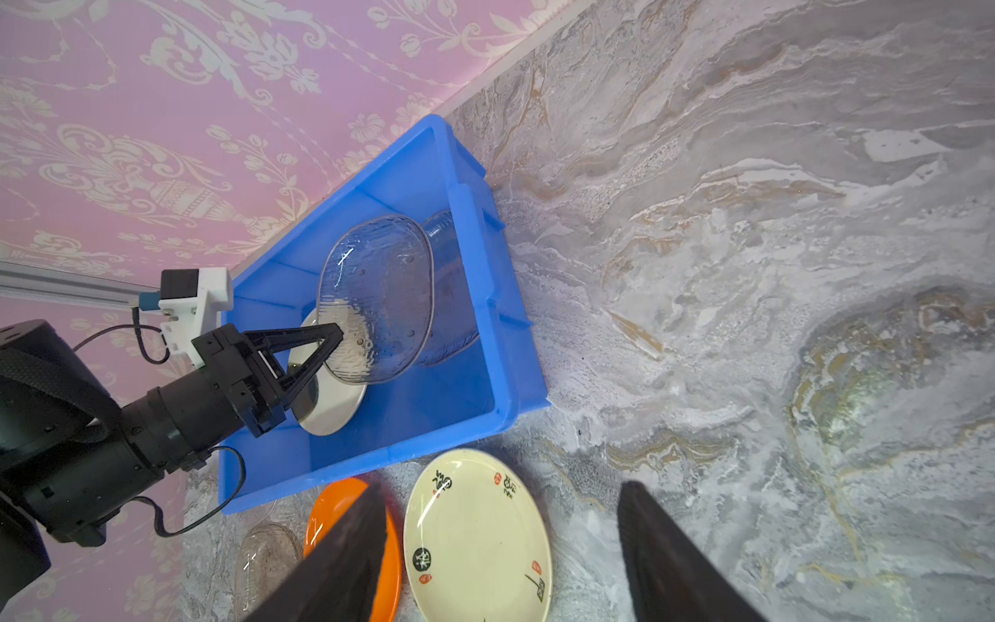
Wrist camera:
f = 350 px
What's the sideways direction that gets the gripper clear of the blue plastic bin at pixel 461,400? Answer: right
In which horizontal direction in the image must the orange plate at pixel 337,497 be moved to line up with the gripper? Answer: right
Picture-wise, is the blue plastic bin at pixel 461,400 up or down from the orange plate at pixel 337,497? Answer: up
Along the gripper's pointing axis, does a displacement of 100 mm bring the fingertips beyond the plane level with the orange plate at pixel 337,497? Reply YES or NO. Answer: NO
